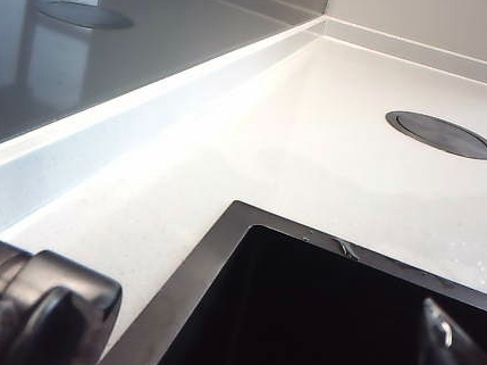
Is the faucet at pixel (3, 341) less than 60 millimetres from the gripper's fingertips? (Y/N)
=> Y
